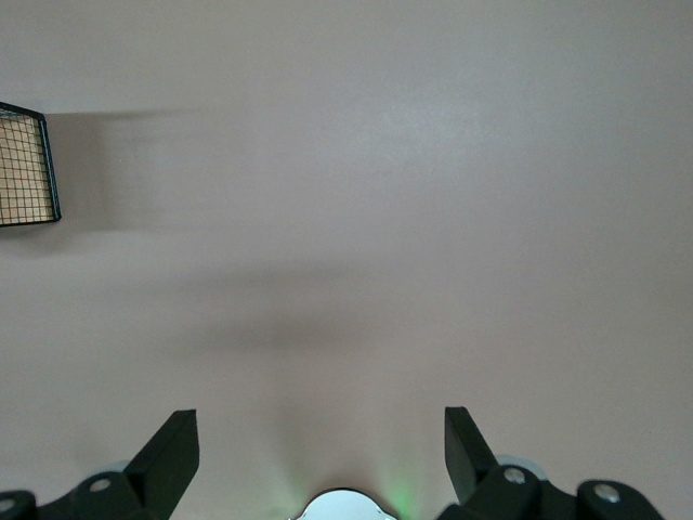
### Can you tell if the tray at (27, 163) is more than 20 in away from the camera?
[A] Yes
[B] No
A

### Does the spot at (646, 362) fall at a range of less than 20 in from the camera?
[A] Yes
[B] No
B

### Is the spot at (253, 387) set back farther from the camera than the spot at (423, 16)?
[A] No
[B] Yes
B

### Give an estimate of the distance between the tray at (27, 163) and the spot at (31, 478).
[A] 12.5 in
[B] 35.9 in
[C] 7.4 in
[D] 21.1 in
D

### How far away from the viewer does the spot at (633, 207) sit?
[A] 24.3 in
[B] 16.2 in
A

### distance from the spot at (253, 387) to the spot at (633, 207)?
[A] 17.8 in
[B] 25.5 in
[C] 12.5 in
B

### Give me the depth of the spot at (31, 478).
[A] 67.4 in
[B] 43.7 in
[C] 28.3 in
C

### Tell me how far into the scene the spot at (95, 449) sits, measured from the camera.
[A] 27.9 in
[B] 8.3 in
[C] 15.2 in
A

